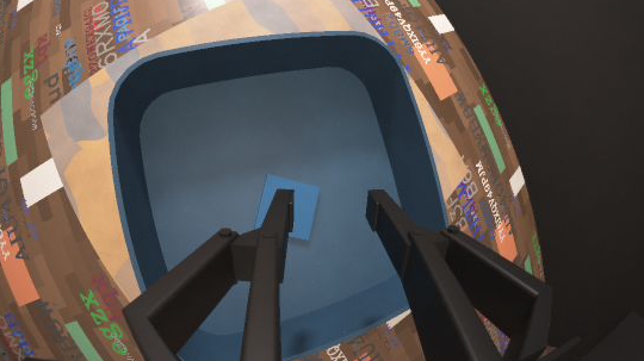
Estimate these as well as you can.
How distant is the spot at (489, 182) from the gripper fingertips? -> 29.9 centimetres.
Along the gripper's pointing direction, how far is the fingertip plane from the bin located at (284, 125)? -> 10.9 centimetres.
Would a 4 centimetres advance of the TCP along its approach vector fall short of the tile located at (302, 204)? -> Yes.
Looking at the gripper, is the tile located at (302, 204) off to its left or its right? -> Left.
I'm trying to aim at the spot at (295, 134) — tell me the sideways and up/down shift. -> 2.3 centimetres to the left / 2.2 centimetres up.
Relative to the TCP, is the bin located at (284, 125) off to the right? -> No.
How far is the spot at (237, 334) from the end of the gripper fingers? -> 16.0 centimetres.
